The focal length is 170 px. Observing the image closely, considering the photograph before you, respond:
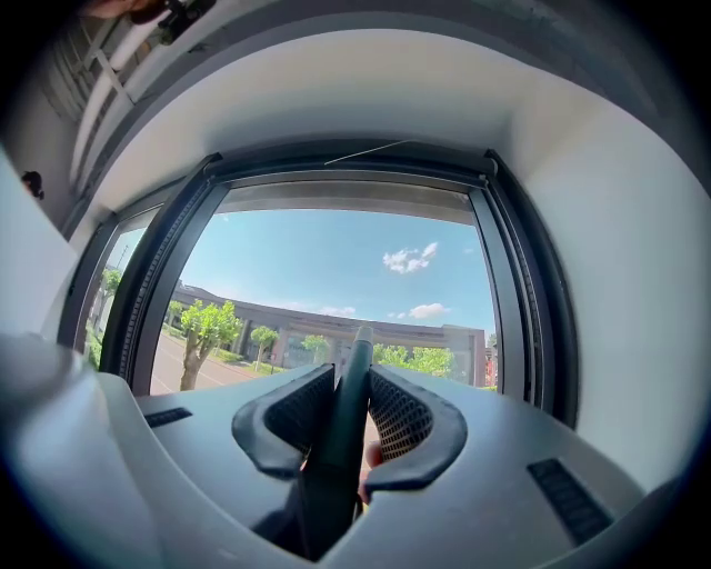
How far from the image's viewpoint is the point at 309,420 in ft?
0.235

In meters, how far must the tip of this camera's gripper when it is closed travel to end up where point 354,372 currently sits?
0.013

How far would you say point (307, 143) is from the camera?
0.343 meters

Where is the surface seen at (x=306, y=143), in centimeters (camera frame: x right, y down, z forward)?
(-11.4, -34.4, 34.4)

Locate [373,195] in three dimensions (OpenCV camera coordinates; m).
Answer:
(0.057, -0.226, 0.409)

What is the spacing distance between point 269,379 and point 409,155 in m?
0.453

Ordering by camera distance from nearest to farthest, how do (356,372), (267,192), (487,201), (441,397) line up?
(441,397)
(356,372)
(487,201)
(267,192)

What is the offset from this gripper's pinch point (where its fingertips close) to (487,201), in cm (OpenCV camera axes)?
(32.6, -24.1, 20.5)

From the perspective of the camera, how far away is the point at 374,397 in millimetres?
93

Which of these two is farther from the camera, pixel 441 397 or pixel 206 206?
pixel 206 206

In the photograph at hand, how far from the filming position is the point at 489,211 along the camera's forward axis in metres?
0.306

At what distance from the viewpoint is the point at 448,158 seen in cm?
31.0

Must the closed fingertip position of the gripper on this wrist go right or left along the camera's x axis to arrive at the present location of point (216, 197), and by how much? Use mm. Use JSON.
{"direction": "left", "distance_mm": 435}

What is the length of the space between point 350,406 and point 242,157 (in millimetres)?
594

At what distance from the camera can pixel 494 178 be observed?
0.972 feet

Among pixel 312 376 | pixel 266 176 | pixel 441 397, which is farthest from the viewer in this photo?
pixel 266 176

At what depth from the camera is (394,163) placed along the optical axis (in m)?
0.327

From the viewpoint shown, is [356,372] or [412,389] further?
[356,372]

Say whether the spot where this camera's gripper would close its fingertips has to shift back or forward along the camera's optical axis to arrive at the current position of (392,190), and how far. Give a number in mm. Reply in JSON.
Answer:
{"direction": "forward", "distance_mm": 299}

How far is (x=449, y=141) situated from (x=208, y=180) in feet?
2.385

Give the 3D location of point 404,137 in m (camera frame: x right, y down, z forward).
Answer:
(0.146, -0.396, 0.366)

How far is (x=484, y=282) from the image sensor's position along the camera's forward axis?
320 mm

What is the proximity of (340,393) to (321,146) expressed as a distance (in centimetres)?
47.4

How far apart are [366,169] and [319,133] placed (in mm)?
216

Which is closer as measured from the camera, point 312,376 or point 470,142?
point 312,376

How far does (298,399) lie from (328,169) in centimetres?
42.4

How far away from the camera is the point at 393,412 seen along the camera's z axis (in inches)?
2.91
